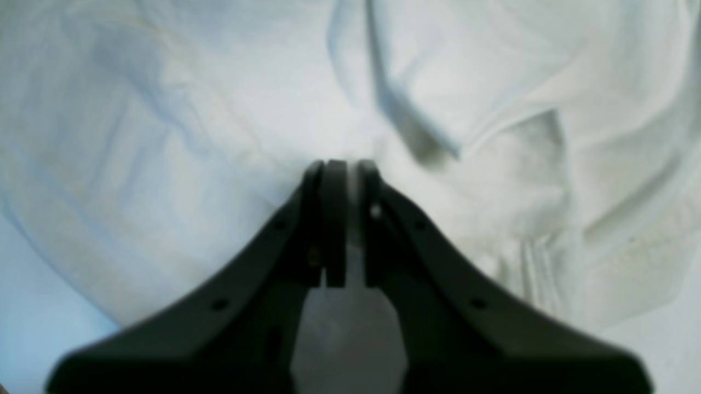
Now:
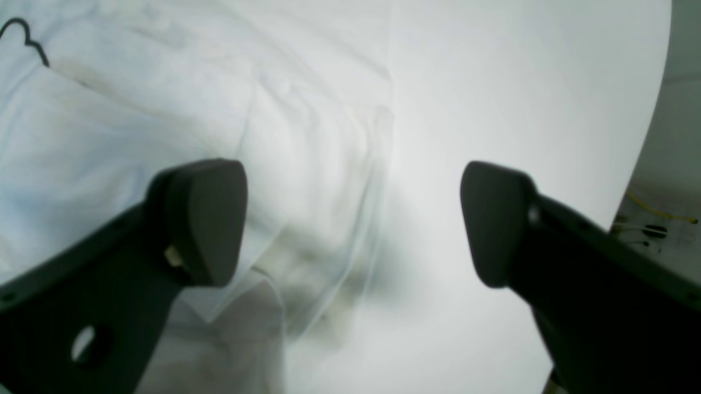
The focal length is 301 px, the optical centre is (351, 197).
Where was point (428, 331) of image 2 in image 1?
out of view
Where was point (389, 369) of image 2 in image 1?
out of view
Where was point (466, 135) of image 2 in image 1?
out of view
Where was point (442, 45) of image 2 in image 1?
out of view
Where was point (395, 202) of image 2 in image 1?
out of view
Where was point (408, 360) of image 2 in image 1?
out of view
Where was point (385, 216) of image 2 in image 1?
out of view
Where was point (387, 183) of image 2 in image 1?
out of view
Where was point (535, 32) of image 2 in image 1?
out of view
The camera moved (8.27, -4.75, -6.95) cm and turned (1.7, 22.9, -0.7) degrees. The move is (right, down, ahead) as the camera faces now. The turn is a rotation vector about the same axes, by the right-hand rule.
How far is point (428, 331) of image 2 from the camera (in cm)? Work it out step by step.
Match in image 1: out of view, so can't triangulate
Depth ≈ 23.2 cm
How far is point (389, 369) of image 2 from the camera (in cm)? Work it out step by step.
Match in image 1: out of view, so can't triangulate
Depth ≈ 22.9 cm
